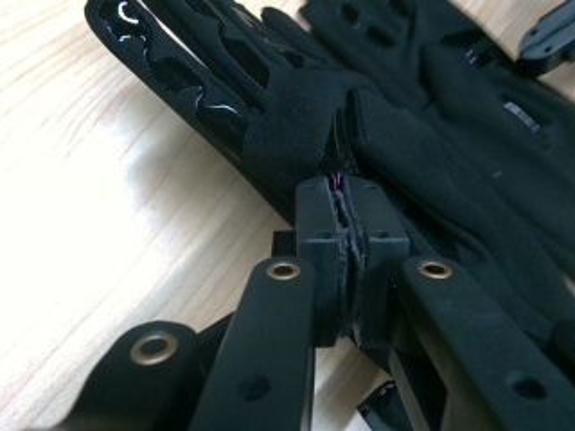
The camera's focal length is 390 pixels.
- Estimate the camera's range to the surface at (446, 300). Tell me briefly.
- Its depth is about 0.065 m.
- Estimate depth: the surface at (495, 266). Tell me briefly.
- Roughly 0.161 m from the viewpoint.
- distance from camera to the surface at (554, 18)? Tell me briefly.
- 0.185 m from the camera.
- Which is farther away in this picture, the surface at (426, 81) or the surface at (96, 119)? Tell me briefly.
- The surface at (426, 81) is deeper.
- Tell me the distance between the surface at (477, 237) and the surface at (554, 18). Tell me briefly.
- Just about 0.121 m.
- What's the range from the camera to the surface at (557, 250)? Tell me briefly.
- I'd say 0.174 m.
